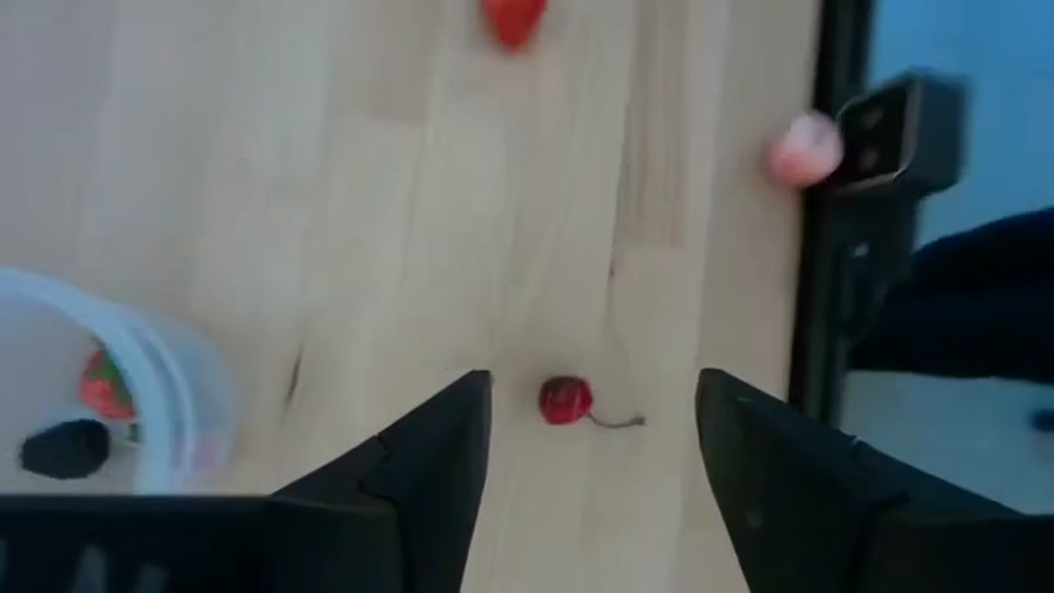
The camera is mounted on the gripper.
What's the 3D distance the red cherry seen at (565, 401) to the dark berry seen at (66, 448)? -> ~200 millimeters.
The strawberry seen at (106, 382) — depth? -> ~198 millimeters.
Find the true width of the red cherry seen at (565, 401). -> ~24 millimeters.
